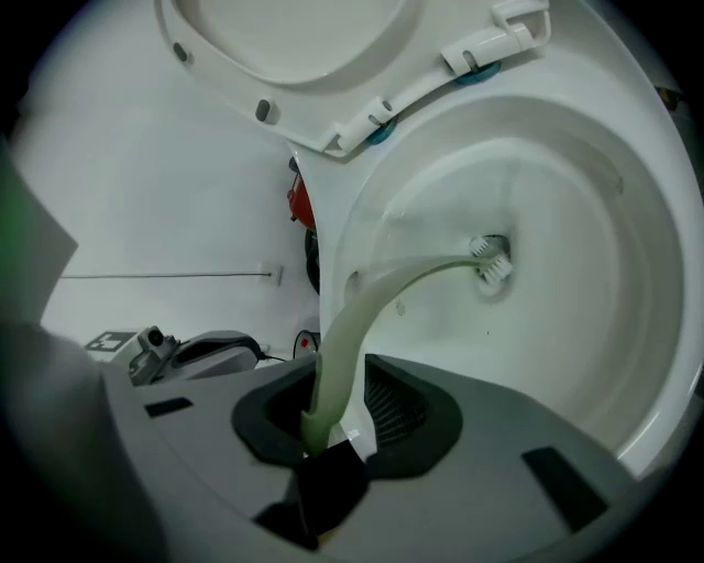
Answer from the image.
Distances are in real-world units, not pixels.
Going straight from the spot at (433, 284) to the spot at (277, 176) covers 77 cm.
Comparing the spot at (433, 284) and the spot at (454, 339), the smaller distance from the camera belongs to the spot at (454, 339).
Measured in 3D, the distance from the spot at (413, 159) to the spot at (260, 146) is 76 cm.
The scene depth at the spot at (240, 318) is 57 cm.
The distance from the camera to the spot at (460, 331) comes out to 21 cm.
